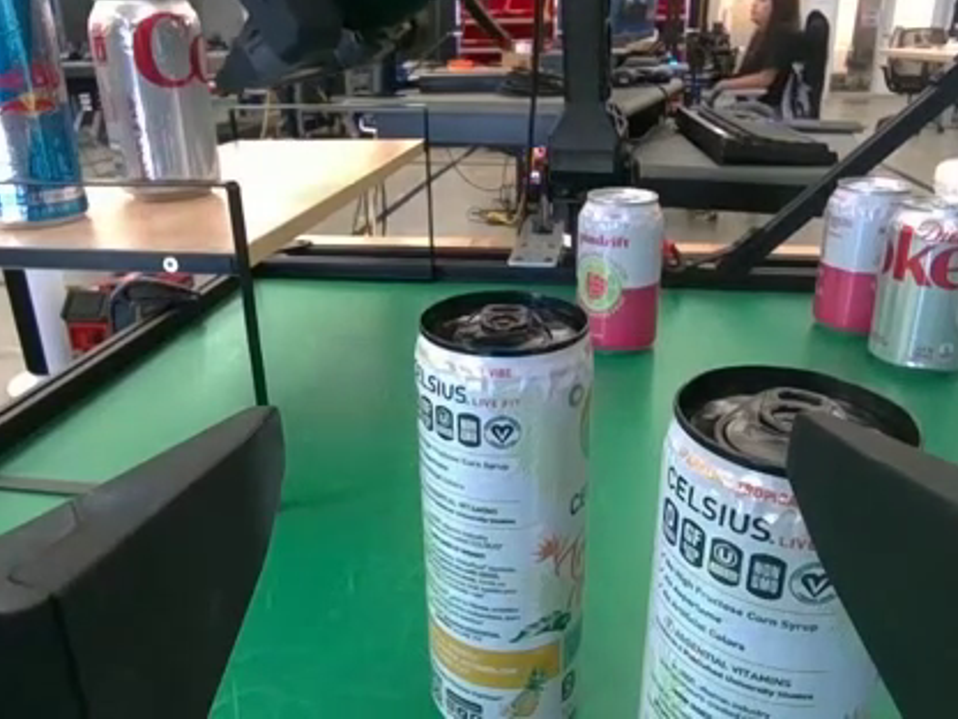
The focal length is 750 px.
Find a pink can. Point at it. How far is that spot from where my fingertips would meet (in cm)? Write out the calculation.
Where the fingertips would meet: pixel (540, 440), depth: about 11.0 cm
Pink can: pixel (620, 220), depth: about 54.7 cm
Forward = object depth - fingertip depth = 54.7 - 11.0 = 43.7 cm
Right of the fingertips: about 9.9 cm
Down from the fingertips: about -8.5 cm
Straight-line distance = sqrt(forward^2 + right^2 + down^2) = sqrt(43.7^2 + 9.9^2 + (-8.5)^2) = 45.6 cm
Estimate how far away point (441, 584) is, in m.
0.228
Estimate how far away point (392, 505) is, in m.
0.407
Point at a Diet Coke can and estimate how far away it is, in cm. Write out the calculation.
Pixel: (938, 245)
Edges: (913, 368), (948, 199)
Apparent span = sqrt((948 - 913)^2 + (368 - 199)^2) = 173 px
True span: about 12.3 cm
Depth = focal length * true span / apparent span = 750 * 12.3 / 173 = 53.3 cm
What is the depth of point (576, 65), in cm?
66.9
